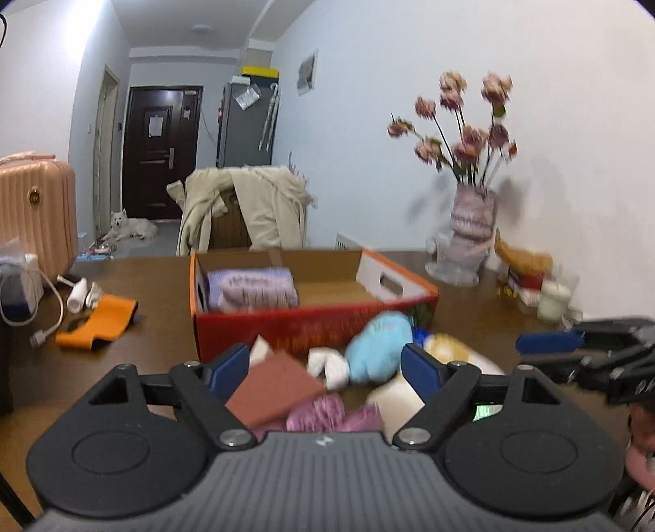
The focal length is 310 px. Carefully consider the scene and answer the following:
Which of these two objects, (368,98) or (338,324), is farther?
(368,98)

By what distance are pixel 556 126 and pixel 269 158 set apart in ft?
9.12

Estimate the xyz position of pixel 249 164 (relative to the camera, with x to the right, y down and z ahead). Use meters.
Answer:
(-0.789, -1.102, 2.909)

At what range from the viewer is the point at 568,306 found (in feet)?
1.99

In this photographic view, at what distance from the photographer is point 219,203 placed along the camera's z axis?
1.13m

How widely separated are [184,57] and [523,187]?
465.0 cm

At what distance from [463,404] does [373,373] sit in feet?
0.78

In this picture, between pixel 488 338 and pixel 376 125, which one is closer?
pixel 488 338

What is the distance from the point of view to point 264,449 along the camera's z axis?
0.173 feet

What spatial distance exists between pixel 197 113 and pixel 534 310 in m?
4.77

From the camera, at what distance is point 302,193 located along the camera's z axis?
4.068 ft

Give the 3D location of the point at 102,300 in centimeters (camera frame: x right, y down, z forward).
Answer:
(-32.4, 4.1, 35.3)

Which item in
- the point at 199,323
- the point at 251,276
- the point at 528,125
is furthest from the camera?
the point at 528,125

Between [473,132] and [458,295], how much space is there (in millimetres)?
418

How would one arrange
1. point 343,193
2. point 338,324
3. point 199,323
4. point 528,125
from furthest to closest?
1. point 343,193
2. point 528,125
3. point 338,324
4. point 199,323

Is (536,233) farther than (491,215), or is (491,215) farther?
(491,215)

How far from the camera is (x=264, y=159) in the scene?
2940 millimetres

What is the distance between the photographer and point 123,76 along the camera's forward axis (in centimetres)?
282.2

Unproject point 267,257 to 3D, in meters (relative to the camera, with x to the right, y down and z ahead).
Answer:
(-0.104, -0.028, 0.532)

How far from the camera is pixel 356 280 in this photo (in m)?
0.62

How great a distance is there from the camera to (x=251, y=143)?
2826 mm

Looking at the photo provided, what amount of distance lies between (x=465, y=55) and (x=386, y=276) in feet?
3.04

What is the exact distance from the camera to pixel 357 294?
0.56m
